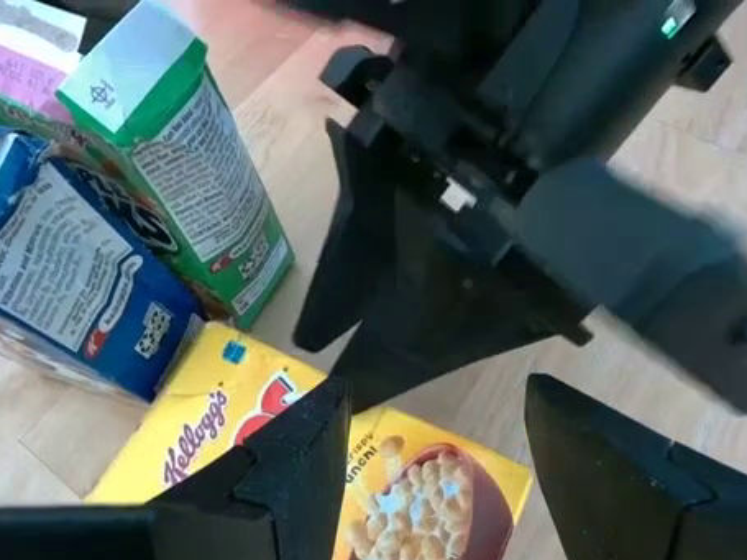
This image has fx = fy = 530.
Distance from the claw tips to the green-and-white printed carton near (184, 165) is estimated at 9.8 centimetres.
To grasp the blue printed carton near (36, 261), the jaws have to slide left.
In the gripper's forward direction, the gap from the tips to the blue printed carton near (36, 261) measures 3.2 centimetres.
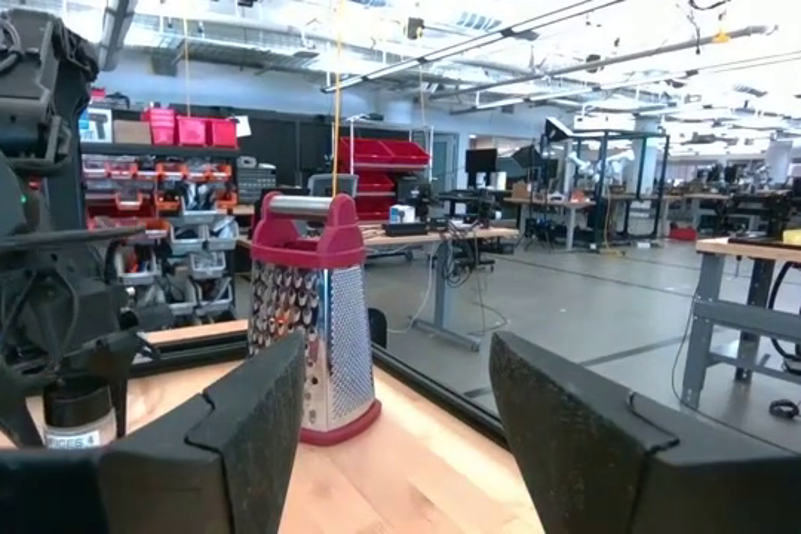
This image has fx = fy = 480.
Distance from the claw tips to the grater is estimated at 36.8 centimetres.
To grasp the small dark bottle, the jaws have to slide left.
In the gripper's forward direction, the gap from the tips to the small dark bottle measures 18.8 centimetres.
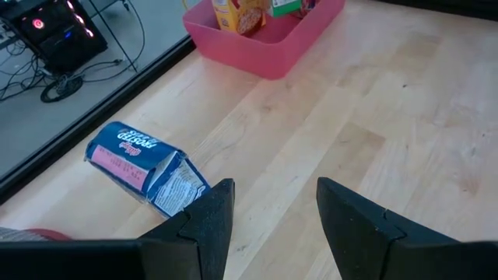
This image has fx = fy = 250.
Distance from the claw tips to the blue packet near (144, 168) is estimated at 10.0 centimetres.
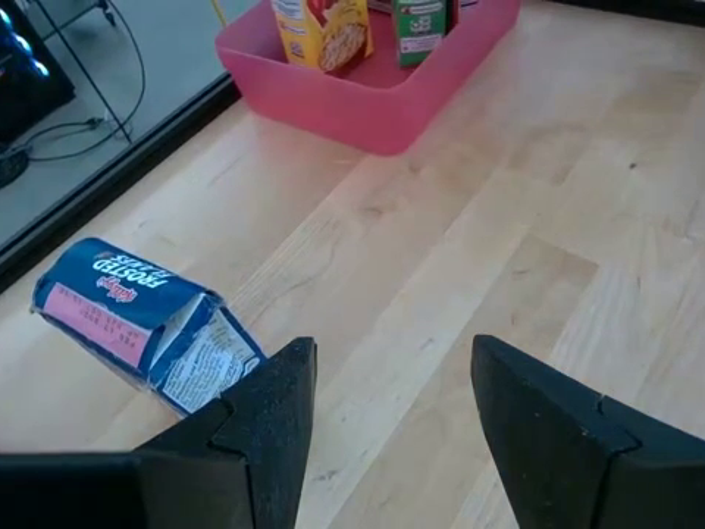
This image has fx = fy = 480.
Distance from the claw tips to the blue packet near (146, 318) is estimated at 10.2 centimetres.
